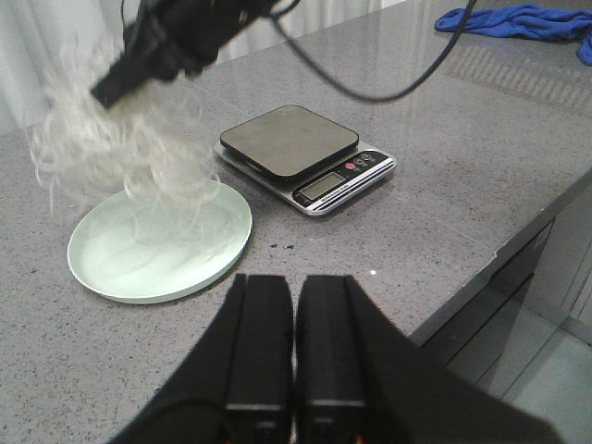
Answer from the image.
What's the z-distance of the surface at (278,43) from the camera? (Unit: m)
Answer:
Roughly 0.96 metres.
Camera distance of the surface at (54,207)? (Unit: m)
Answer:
Somewhere near 0.54 metres.
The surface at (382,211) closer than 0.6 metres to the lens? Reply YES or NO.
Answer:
YES
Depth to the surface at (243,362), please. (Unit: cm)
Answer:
I'd estimate 8 centimetres.
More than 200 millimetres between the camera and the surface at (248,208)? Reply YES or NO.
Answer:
YES
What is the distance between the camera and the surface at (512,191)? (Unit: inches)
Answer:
The surface at (512,191) sits about 21 inches away.
